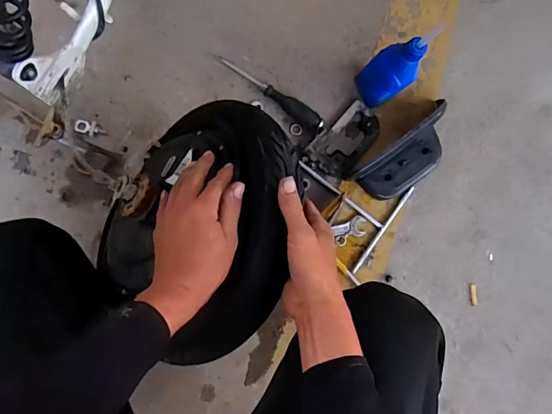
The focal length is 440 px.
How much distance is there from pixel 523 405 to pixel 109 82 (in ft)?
2.984

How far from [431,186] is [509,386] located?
0.380 metres

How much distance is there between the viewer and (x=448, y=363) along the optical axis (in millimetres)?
774

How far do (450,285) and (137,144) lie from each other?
0.593 metres

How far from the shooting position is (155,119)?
740mm

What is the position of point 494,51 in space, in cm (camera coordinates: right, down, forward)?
(39.4, -28.1, 79.8)

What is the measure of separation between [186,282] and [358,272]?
1.426 feet

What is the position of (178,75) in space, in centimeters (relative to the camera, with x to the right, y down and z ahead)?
(-16.6, -22.4, 75.3)

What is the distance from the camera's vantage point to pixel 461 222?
79.4cm

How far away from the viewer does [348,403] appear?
368 millimetres

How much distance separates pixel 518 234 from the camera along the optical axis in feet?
2.635

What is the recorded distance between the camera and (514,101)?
0.808 meters

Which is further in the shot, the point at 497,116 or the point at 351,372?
the point at 497,116

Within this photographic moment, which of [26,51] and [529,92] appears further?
[529,92]

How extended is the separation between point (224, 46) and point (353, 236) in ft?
1.299

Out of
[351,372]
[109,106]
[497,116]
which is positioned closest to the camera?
[351,372]

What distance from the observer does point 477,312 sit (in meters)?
0.788

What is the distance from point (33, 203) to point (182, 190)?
38.1 cm

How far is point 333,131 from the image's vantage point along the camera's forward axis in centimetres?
77.2

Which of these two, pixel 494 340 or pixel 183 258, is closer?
pixel 183 258

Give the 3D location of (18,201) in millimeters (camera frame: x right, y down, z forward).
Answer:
(-405, -8, 697)

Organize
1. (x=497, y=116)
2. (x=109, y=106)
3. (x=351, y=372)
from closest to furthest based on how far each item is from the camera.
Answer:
(x=351, y=372)
(x=109, y=106)
(x=497, y=116)

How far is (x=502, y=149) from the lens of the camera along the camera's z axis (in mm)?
798
